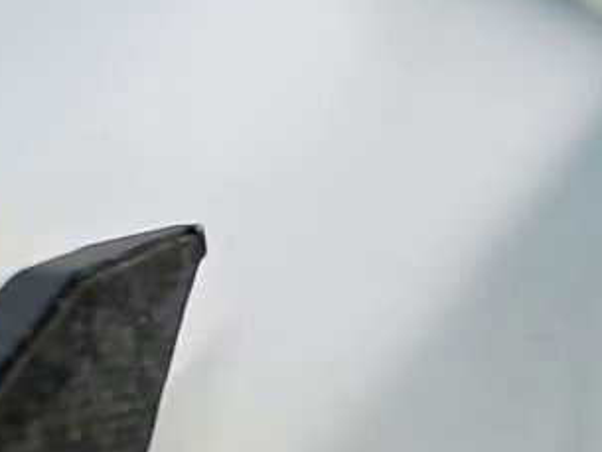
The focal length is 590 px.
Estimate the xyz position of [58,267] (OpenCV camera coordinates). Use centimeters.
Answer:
(-2.8, 0.5, 7.7)

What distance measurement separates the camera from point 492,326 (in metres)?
0.119

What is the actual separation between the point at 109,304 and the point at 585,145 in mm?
106

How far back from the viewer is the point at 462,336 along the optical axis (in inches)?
4.74

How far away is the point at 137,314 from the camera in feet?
0.273

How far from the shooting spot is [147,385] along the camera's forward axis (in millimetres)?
86

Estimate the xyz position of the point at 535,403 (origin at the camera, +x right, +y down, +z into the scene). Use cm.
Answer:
(4.5, 3.4, 11.1)

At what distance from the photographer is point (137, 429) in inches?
3.30

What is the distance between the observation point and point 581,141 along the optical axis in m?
0.130

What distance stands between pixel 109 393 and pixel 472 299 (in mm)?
74

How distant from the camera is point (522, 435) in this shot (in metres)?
0.110

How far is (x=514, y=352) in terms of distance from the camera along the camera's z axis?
116mm

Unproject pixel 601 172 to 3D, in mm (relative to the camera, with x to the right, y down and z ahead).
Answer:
(68, -12, 126)

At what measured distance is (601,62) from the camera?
0.452ft
